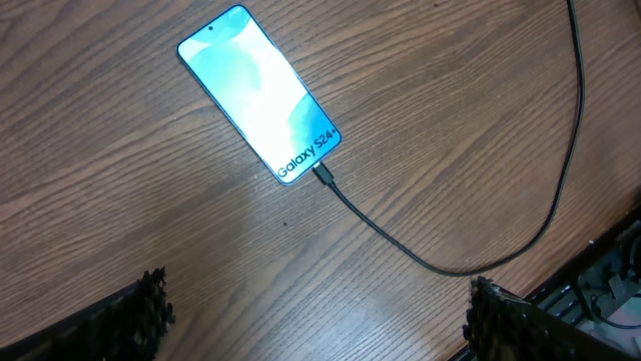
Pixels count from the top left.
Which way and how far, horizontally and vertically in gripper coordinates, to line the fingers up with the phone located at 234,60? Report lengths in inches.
3.1 inches left; 1.6 inches up.
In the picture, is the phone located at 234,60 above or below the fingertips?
Above.
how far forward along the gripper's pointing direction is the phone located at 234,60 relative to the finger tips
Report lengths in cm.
24.0 centimeters.
